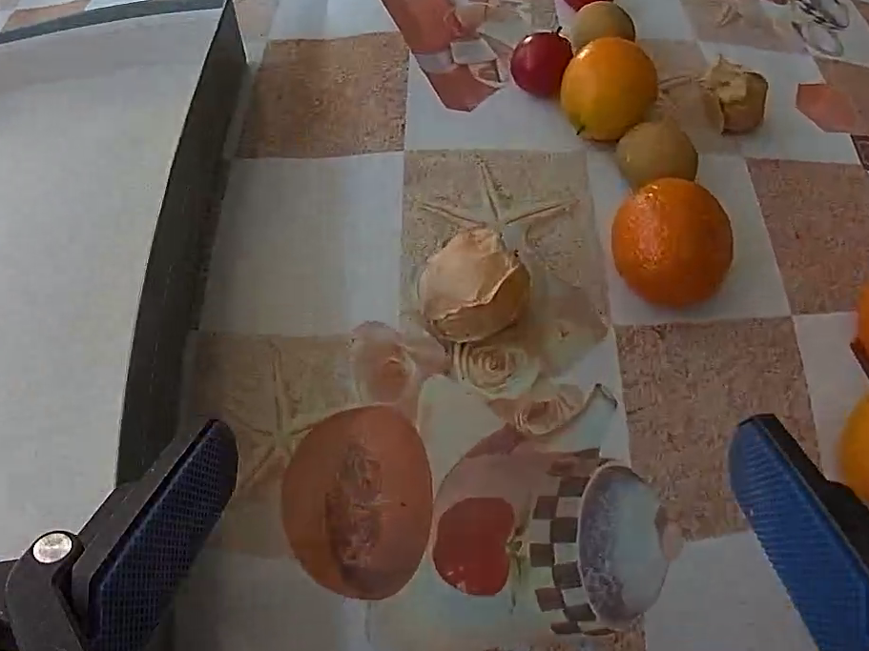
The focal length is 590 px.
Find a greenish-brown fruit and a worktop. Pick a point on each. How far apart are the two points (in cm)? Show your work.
Greenish-brown fruit: pixel (655, 152), depth ≈ 17.9 cm
Worktop: pixel (343, 195), depth ≈ 19.0 cm
Difference in the image plane ≈ 10.2 cm
Depth difference = 19.0 - 17.9 = 1.1 cm
Distance = √(difference in the image plane² + depth difference²) = √(10.2² + 1.1²) = 10.3 cm
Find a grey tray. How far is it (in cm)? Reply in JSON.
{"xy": [19, 214], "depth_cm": 17.7}
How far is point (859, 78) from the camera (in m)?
0.238
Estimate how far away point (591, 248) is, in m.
0.183
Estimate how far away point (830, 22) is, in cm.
26.0
